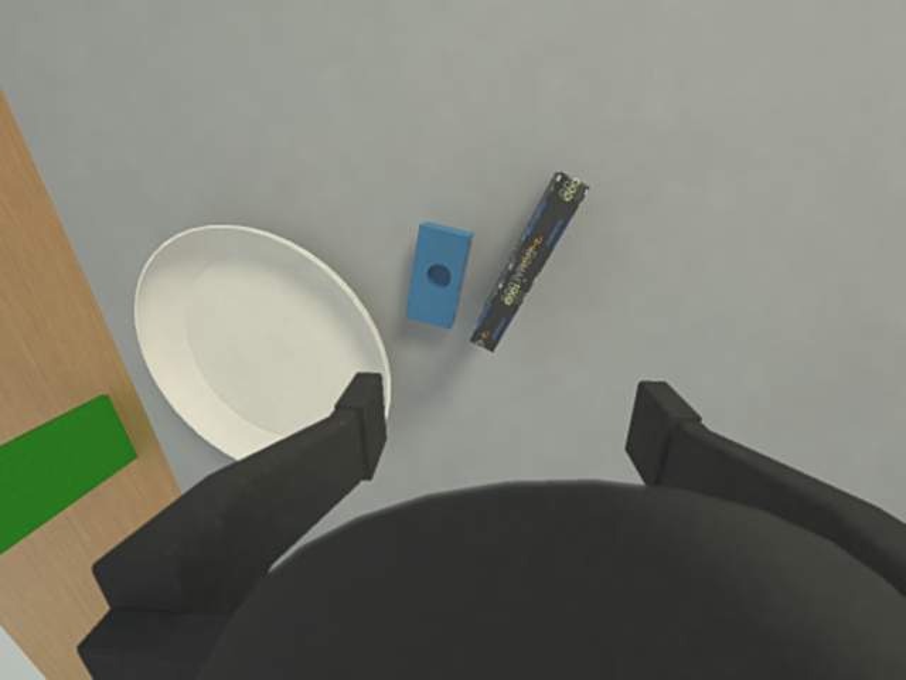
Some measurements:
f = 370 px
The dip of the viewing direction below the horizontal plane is 64 deg.
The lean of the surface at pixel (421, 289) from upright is 89 deg.
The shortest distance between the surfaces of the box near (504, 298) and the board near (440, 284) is 1.8 centimeters.
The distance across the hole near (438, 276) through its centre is 1.6 centimeters.
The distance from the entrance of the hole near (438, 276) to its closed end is 0.7 centimeters.
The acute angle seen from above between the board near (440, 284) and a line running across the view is 79 deg.
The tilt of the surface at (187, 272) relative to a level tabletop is 28 deg.
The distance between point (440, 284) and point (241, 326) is 17.6 centimeters.
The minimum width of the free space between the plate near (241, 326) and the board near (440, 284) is 2.2 centimeters.
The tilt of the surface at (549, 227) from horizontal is 0 deg.
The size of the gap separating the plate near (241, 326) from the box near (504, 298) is 7.5 centimeters.
